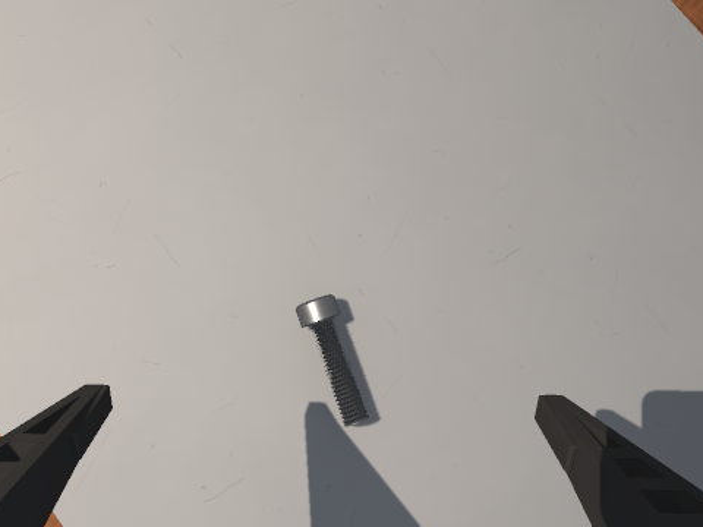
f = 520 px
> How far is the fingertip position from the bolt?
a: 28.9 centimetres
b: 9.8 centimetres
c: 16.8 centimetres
b: 9.8 centimetres
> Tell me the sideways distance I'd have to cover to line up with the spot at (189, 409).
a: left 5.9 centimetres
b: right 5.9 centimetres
a: left 5.9 centimetres
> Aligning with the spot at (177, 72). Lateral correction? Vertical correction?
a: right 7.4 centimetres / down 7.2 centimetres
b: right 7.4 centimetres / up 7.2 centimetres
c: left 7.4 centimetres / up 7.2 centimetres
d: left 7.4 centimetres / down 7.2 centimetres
c: left 7.4 centimetres / up 7.2 centimetres
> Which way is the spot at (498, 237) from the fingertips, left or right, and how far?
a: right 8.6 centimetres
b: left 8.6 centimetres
a: right 8.6 centimetres
